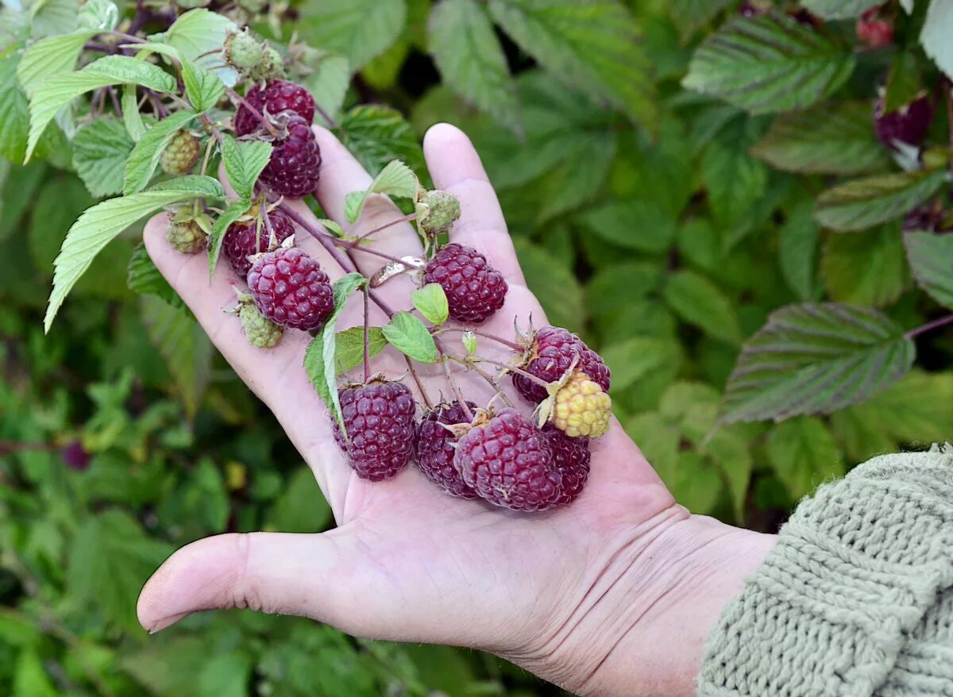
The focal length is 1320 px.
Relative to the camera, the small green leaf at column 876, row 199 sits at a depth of 44.2cm.
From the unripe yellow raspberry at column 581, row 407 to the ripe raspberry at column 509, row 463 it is 2.7cm.
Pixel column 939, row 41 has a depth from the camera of 40.2cm.
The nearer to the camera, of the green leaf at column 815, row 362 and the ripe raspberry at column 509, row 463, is the ripe raspberry.
